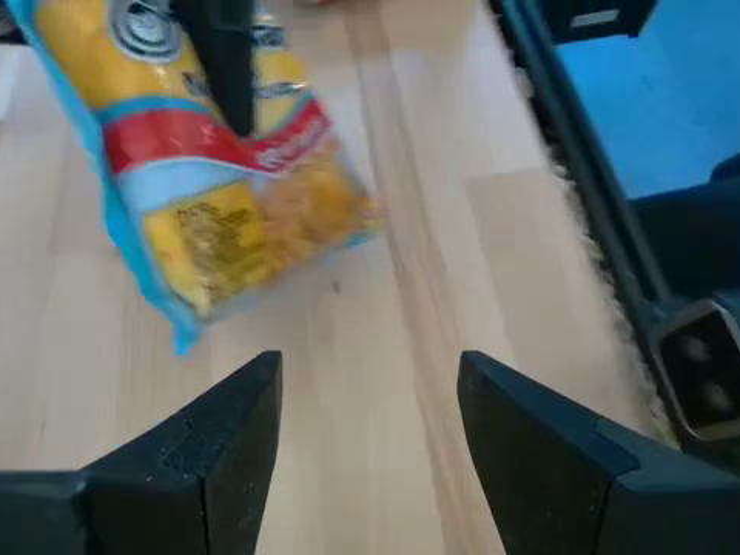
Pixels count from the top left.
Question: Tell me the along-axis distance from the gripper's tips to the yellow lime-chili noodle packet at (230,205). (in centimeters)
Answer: I'd say 6.9 cm.

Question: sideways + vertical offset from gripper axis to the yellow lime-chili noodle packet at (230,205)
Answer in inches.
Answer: It's 1.6 in to the left and 0.9 in up in the gripper's frame.

